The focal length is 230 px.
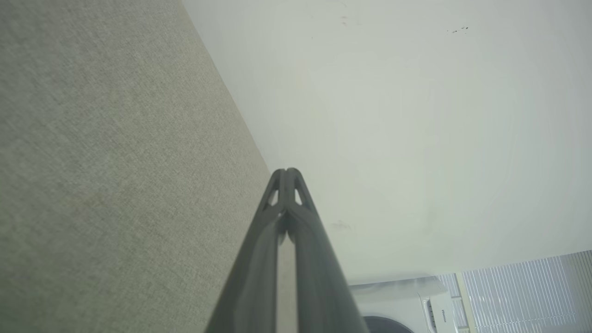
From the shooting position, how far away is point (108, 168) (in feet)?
0.500

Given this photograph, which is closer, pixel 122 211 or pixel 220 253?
pixel 122 211

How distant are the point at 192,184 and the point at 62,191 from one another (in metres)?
0.107

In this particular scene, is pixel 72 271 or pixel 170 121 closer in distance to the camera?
pixel 72 271

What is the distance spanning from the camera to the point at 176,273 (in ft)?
0.607

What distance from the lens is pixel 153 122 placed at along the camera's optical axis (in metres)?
0.200

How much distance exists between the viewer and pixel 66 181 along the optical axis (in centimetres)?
12.8

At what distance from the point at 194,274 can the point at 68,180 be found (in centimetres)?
12.6

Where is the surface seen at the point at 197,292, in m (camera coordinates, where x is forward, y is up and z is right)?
(0.201, -0.120, -0.088)

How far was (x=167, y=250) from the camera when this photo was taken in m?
0.182

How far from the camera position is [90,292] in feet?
0.417

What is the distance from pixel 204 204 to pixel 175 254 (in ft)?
0.193

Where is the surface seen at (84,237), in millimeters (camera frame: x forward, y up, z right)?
(130, -47, -126)

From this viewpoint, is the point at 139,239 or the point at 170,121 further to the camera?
the point at 170,121

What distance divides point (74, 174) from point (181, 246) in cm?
9.9

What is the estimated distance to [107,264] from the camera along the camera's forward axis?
0.139 metres

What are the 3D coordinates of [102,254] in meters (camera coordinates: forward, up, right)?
(0.137, -0.060, -0.121)

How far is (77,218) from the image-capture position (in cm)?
12.9

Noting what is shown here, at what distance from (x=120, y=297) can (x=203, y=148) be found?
15.7 centimetres

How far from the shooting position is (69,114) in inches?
5.37

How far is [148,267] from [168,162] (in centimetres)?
8.7

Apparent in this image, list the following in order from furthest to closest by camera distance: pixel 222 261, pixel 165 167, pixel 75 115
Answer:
pixel 222 261, pixel 165 167, pixel 75 115

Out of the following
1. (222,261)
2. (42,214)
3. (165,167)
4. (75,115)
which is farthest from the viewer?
(222,261)
